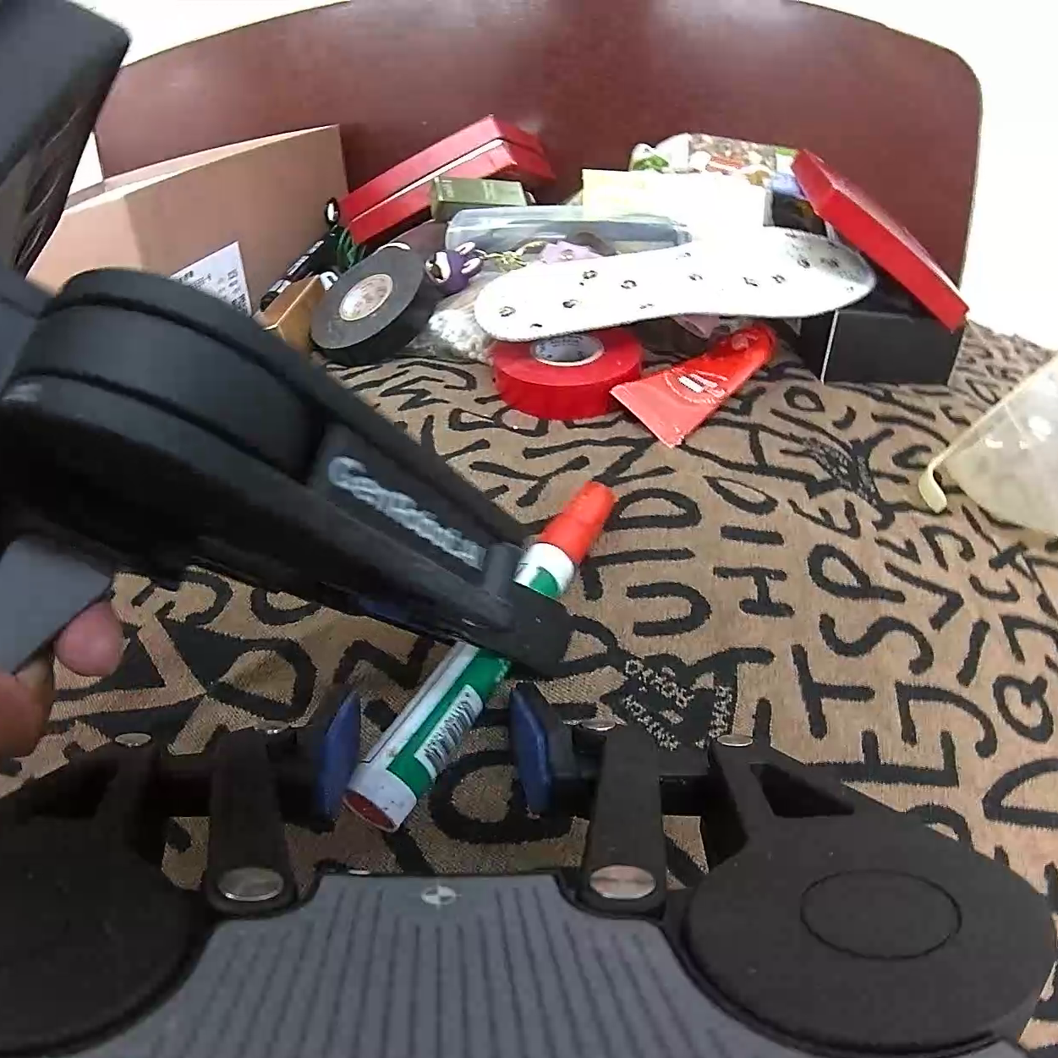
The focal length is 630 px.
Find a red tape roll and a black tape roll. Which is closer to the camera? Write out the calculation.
Red tape roll: pixel (559, 375), depth ≈ 27.9 cm
Black tape roll: pixel (386, 299), depth ≈ 33.6 cm
Depths: 27.9 < 33.6
Closer to the camera: red tape roll
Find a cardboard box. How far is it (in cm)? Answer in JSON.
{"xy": [259, 196], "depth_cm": 38.3}
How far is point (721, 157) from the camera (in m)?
0.336
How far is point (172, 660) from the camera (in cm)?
18.8
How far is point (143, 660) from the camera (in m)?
0.188
